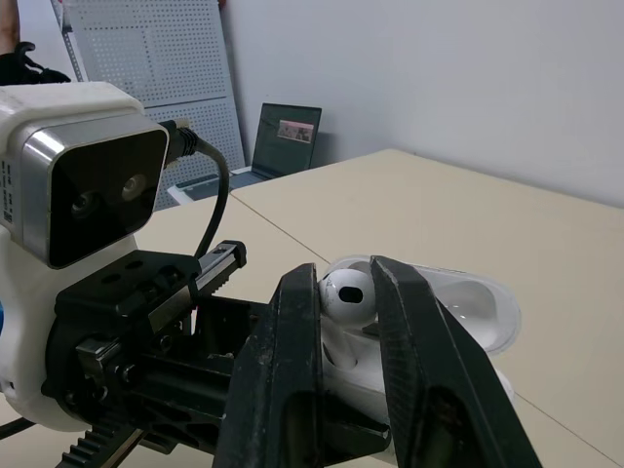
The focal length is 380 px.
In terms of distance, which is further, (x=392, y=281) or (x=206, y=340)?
(x=206, y=340)

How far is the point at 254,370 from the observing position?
6.3 centimetres

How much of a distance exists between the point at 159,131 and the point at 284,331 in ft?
0.276

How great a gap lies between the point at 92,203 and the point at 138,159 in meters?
0.019

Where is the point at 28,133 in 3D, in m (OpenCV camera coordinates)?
(-0.069, -0.025, 0.091)

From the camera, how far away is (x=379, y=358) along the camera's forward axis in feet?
0.311

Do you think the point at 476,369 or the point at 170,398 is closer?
the point at 476,369

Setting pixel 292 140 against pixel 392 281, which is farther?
pixel 292 140

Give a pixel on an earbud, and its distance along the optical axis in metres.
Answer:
(350, 295), 0.095 metres

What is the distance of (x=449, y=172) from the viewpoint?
2.287ft

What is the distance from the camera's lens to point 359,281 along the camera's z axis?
0.095 m

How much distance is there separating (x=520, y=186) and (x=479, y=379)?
65.0cm

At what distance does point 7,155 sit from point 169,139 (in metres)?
0.046

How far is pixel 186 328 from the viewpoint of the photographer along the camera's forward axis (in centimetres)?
14.0

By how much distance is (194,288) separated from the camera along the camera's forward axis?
0.140 m

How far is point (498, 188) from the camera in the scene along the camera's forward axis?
61.9 cm

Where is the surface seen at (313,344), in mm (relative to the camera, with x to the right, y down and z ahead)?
(0, 19, 65)

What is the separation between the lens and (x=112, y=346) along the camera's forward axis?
10.7 centimetres
